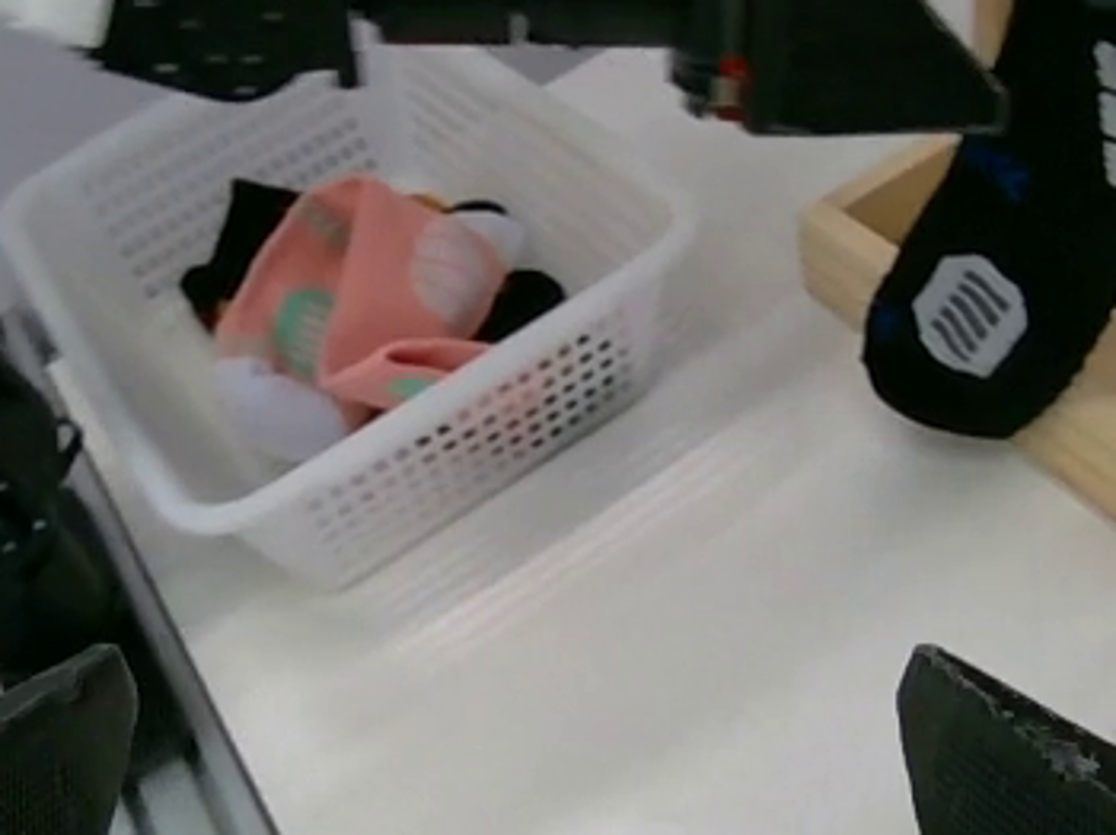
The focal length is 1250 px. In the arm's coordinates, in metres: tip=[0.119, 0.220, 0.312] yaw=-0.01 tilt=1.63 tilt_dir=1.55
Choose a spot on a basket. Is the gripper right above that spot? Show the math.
Basket: at (479, 450)
Where the gripper would land: below the picture
Error right in the picture ~ -0.082 m
Error up in the picture ~ 0.310 m
Picture right, in the arm's axes = (cos(yaw), sin(yaw)) = (cos(-0.01), sin(-0.01)) = (1.000, -0.010)
Picture up, in the arm's axes = (-sin(yaw), cos(yaw)) = (0.010, 1.000)
Move = error right * picture right + error up * picture up = -0.082 * (1.000, -0.010) + 0.310 * (0.010, 1.000) = (-0.079, 0.311) m
New position = tip + move = (0.119, 0.220) + (-0.079, 0.311) = (0.040, 0.531) m
Length of the move = sqrt((-0.079)**2 + 0.311**2) = 0.321 m
Lined up (within 0.02 m)? 0.321 >= 0.02, so no
